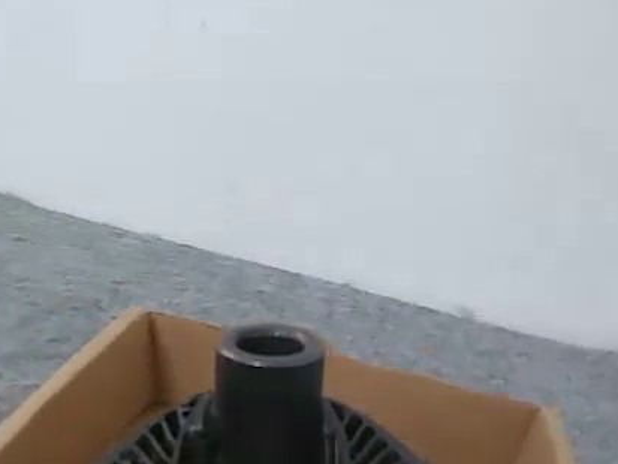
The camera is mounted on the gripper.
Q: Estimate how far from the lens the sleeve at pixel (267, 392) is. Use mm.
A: 110 millimeters
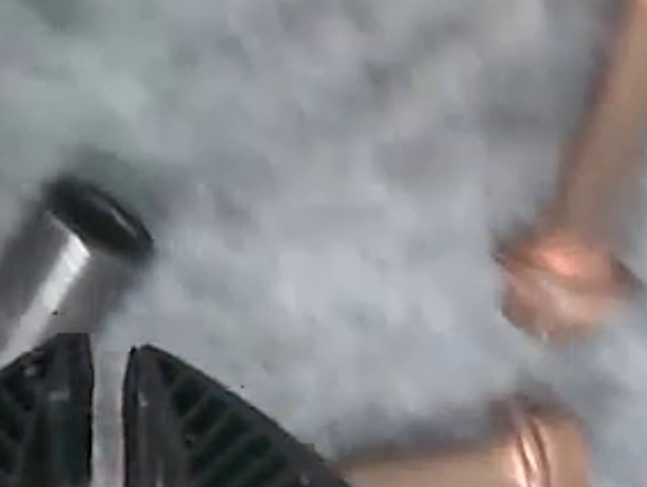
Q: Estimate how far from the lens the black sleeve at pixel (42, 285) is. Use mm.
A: 142 millimeters
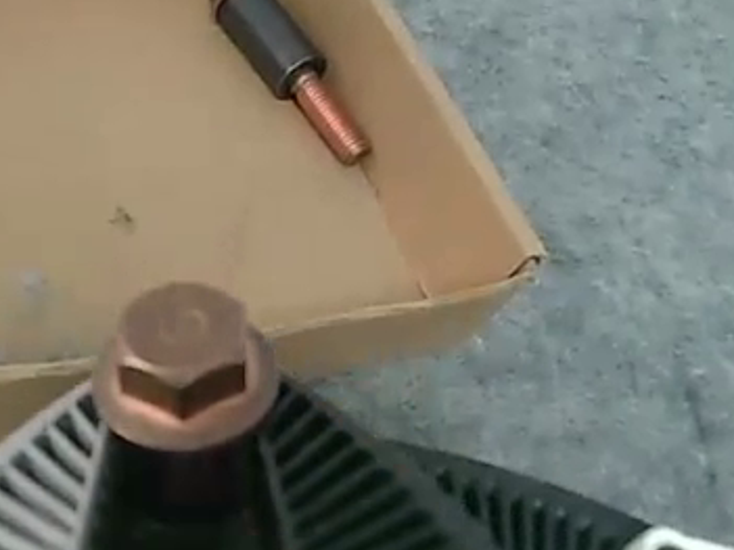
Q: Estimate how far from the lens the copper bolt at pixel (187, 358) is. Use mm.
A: 109 millimeters
